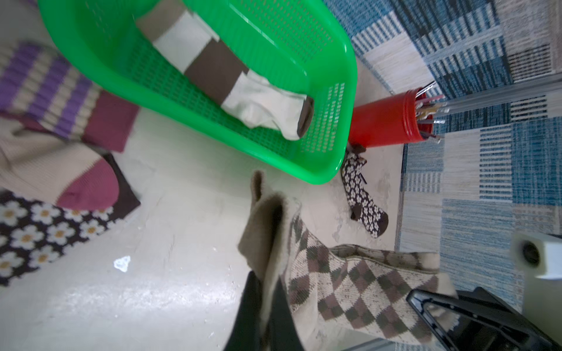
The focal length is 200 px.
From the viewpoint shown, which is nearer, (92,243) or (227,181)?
(92,243)

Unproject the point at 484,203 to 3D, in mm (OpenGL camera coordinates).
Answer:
(597, -87, -549)

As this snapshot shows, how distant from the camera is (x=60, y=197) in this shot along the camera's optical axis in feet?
0.634

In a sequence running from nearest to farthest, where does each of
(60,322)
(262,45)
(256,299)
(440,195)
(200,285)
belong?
(256,299), (60,322), (200,285), (262,45), (440,195)

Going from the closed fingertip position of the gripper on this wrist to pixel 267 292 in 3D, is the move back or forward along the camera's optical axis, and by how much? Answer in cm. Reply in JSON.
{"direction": "back", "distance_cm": 2.5}

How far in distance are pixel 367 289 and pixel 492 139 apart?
0.676m

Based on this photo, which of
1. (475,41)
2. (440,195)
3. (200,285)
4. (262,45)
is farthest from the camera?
(440,195)

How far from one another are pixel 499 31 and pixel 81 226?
0.831 metres

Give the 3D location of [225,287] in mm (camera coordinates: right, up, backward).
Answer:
(-71, -170, -304)

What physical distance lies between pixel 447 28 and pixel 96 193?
73.1 cm

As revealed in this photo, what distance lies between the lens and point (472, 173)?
583 millimetres

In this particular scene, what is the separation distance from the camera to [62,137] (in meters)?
0.203

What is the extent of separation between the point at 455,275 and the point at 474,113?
46.4 cm

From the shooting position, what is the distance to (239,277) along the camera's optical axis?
31.8 centimetres

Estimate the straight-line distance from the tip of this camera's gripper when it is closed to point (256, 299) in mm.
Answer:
23

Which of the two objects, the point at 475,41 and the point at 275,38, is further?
the point at 475,41

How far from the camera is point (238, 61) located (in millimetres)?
310

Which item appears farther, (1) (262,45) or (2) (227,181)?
(1) (262,45)

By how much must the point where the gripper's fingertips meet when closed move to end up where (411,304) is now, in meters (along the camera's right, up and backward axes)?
(0.138, -0.072, -0.097)

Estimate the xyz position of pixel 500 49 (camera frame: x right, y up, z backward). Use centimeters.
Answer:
(55.8, 27.5, -47.8)

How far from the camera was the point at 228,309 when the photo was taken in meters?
0.305

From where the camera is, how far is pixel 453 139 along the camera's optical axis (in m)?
0.638

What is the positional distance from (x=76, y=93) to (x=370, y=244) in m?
0.643

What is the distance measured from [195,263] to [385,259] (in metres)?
0.245

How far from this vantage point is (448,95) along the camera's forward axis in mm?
646

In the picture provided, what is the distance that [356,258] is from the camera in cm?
21.0

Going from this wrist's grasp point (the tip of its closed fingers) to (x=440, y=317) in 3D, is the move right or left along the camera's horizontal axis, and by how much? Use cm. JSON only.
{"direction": "right", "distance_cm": 16.2}
